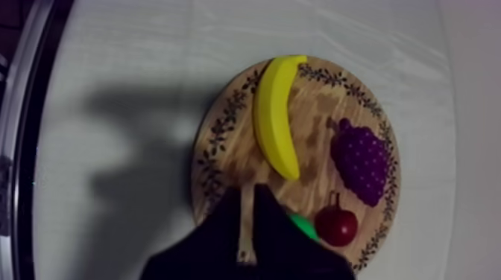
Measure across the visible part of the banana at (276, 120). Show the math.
Physical size ≈ 12.2 cm
Edge pixels: (274, 168), (281, 56)
Size in the image = √((281 − 274)² + (168 − 56)²) = 112 px
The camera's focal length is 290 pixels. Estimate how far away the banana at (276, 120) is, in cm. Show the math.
Distance = focal length × physical size ÷ size in the image = 290 × 12.2 ÷ 112 = 31.6 cm
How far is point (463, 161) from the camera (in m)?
0.485
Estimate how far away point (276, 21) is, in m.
0.348
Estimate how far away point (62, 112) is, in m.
0.241
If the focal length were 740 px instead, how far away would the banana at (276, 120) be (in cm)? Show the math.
Distance = focal length × physical size ÷ size in the image = 740 × 12.2 ÷ 112 = 80.6 cm
